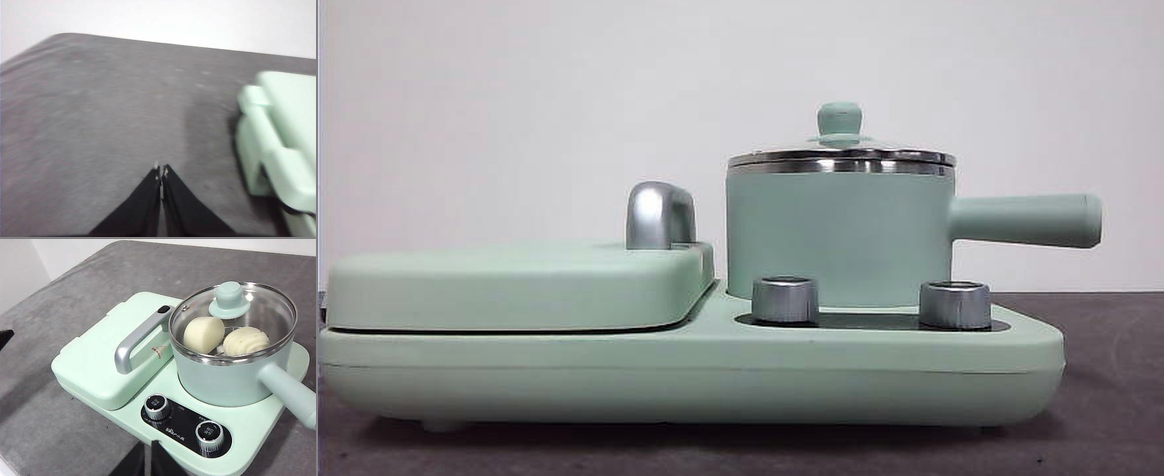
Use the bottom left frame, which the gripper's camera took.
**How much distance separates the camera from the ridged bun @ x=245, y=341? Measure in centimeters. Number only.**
35.5

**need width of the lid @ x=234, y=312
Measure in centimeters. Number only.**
10.2

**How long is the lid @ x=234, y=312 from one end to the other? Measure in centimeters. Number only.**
15.5

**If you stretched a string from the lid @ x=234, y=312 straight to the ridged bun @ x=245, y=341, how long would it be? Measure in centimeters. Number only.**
4.4

